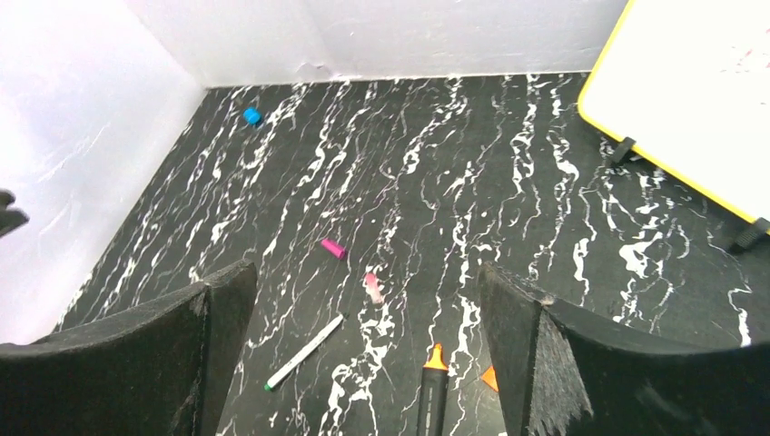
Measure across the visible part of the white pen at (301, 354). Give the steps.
Physical span ~ 13.1 cm
Edges: (265, 389), (343, 315)
Span in the image = sqrt((343 - 265)**2 + (389 - 315)**2) = 108 px
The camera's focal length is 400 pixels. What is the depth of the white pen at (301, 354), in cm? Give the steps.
Depth = focal length * physical span / span in the image = 400 * 13.1 / 108 = 48.5 cm
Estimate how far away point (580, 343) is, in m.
0.072
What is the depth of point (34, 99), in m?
0.666
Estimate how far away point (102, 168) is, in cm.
76.7
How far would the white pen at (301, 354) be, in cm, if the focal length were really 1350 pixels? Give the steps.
Depth = focal length * physical span / span in the image = 1350 * 13.1 / 108 = 163.8 cm
